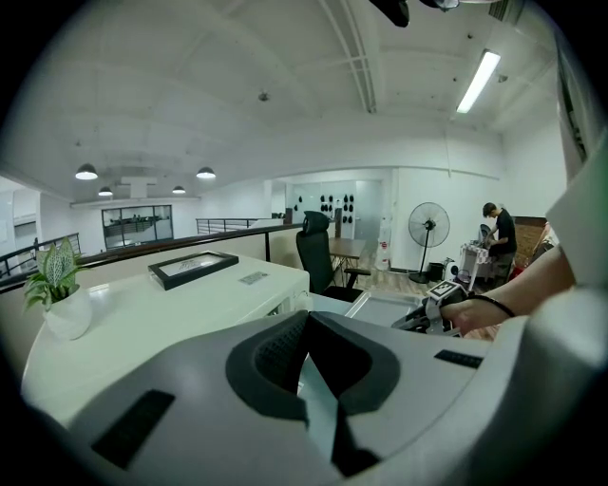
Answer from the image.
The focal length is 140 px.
### For this image, determine the depth of point (337, 109). No need to be exact. Don't use digits.
Two hundred fifty centimetres

### For point (282, 127) and point (370, 235), which is farther from the camera?
Point (370, 235)

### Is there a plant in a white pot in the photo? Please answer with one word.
Yes

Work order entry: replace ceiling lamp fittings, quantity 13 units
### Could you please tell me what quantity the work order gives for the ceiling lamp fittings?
The work order gives a quantity of 13 units.

### which one is more distant point (248, 300) or the standing fan seen at (427, 227)
The standing fan seen at (427, 227)

### Give the depth of point (370, 119) relative to the camera. No need to be exact. Don't use digits.
Two hundred twenty-eight centimetres

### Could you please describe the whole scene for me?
A wide-angle view shows a bright indoor space with white walls, hanging lamps and a dark railing. A pale counter holds a potted plant and a dark-framed item, with a dark office chair and a standing fan beyond it. Someone in dark clothes is at a table on the right, and another person's hand and forearm are in the foreground near the gripper.

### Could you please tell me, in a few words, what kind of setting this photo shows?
An indoor office or workshop space

